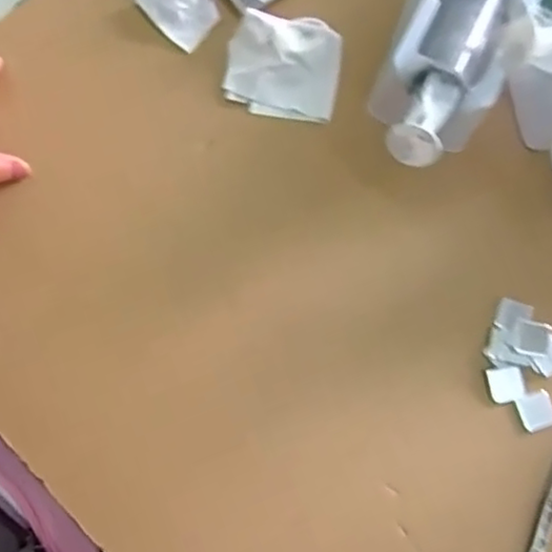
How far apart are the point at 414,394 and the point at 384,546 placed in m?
0.09

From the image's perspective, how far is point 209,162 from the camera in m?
0.44

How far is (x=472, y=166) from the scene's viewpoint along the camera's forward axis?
43.7cm

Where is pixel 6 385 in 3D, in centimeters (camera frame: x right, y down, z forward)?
(-17.2, 7.0, 40.1)

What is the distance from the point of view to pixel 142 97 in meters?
0.44

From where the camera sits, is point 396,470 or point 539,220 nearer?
point 396,470

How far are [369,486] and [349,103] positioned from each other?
0.25 m

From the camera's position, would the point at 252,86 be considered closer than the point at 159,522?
No

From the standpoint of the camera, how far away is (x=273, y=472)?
401 millimetres

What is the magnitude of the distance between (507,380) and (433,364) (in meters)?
0.04

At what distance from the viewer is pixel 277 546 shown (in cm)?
38.4

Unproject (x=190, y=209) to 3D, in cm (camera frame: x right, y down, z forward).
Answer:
(-5.7, -4.4, 43.2)

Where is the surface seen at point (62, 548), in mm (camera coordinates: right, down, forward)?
(-142, 181, 415)

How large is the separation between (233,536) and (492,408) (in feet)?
0.58

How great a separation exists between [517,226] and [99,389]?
0.954 ft

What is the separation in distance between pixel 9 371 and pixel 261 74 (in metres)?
0.26

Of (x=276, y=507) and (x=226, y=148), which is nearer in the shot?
(x=276, y=507)

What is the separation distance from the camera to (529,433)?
1.304ft

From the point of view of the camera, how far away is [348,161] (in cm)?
43.8

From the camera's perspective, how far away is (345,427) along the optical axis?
40.4 cm

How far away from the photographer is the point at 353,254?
0.43 metres
